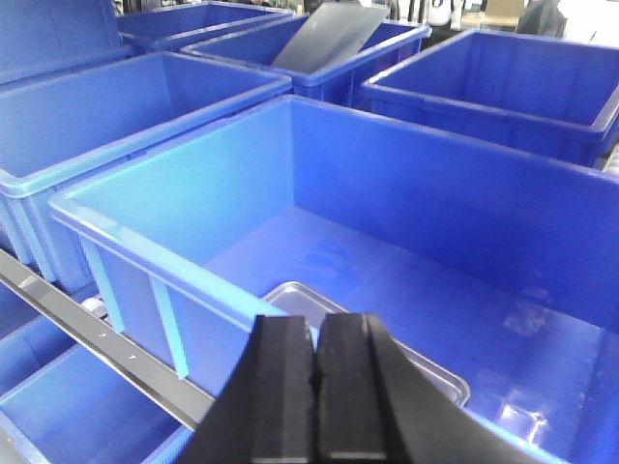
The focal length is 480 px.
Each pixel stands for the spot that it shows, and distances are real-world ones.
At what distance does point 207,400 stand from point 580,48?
2.762 feet

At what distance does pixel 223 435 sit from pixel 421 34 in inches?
40.71

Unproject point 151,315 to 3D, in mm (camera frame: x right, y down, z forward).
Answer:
(-139, 89, 426)

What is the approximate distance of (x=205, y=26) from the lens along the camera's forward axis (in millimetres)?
1305

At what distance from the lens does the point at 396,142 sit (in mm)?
561

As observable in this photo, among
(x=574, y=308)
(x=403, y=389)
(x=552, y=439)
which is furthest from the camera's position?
(x=574, y=308)

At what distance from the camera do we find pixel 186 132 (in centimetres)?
63.6

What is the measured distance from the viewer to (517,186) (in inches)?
19.49

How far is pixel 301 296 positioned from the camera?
0.555 meters

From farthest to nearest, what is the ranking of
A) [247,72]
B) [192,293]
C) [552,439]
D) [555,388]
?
[247,72] > [555,388] > [552,439] > [192,293]

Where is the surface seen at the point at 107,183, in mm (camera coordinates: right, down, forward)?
(-190, -31, 456)

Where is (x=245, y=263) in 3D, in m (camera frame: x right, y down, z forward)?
(-0.081, 0.061, 0.610)

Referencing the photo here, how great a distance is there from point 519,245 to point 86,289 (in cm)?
51.4

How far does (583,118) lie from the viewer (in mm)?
889

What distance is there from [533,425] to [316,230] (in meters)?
0.349

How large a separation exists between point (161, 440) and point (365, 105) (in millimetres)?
691

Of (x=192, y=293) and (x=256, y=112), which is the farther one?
(x=256, y=112)

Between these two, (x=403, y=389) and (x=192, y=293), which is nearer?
(x=403, y=389)

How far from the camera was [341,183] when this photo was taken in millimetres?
642

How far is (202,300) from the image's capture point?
1.071 feet

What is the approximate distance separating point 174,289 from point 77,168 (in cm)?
25.6

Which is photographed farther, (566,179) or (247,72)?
(247,72)

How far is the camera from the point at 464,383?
448 millimetres
